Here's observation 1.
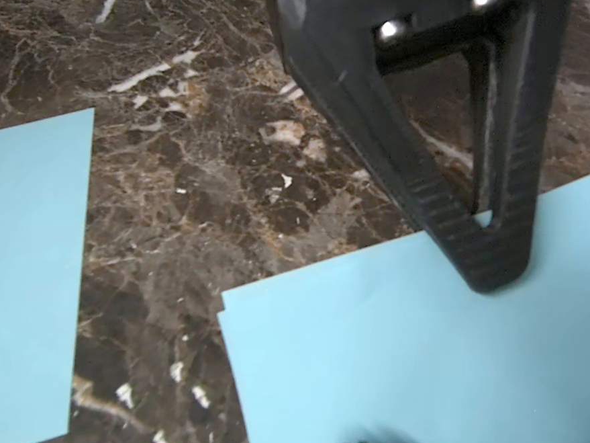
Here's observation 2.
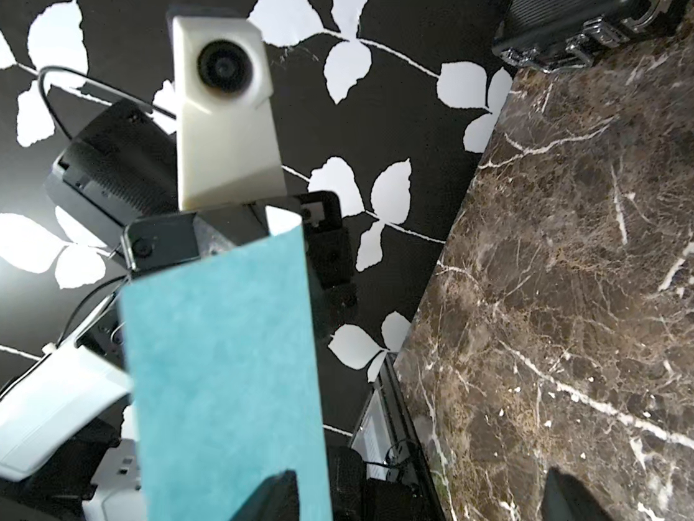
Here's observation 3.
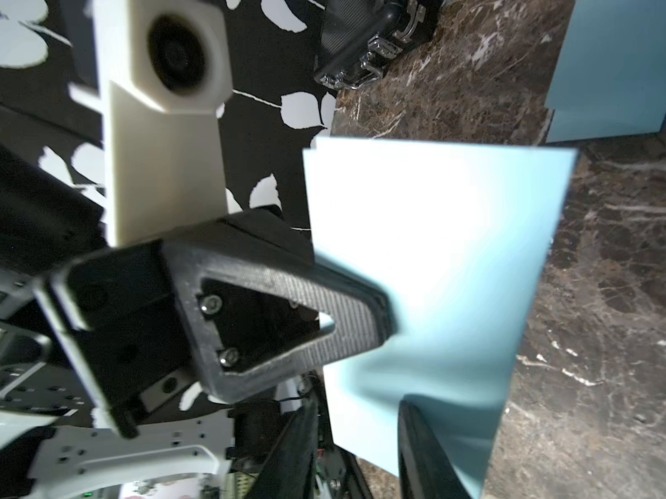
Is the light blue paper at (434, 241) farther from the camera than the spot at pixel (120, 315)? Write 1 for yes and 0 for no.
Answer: 0
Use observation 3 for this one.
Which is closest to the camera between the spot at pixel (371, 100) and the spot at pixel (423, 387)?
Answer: the spot at pixel (423, 387)
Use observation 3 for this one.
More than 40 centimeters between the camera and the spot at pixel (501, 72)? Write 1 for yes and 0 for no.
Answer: 0
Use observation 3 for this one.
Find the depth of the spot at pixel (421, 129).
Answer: ~32.4 centimeters
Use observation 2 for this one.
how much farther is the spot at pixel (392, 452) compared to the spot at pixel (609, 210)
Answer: ~25.6 centimeters
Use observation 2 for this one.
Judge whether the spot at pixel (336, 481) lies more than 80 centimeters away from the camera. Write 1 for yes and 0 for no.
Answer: 0
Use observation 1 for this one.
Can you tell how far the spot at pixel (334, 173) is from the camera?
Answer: ~15.3 centimeters
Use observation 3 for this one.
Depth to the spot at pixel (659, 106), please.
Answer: ~13.7 centimeters
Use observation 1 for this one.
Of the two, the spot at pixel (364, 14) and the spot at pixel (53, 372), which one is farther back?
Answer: the spot at pixel (53, 372)
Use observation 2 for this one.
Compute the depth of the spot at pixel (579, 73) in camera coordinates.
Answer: ~45.2 centimeters
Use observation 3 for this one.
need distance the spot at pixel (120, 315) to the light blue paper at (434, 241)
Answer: ~9.6 centimeters
